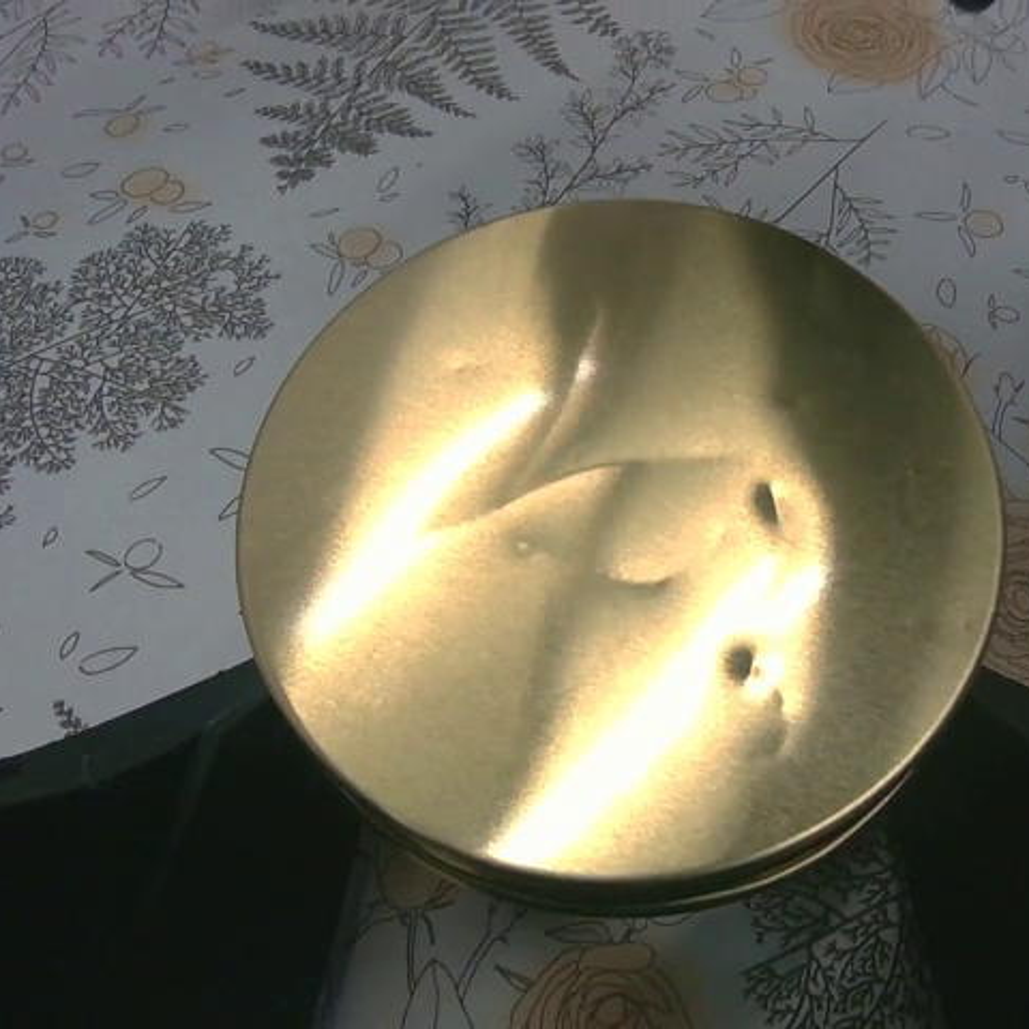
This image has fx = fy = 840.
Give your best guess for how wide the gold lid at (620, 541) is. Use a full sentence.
To fit around the gold lid at (620, 541), the fingers should spread 80 mm.

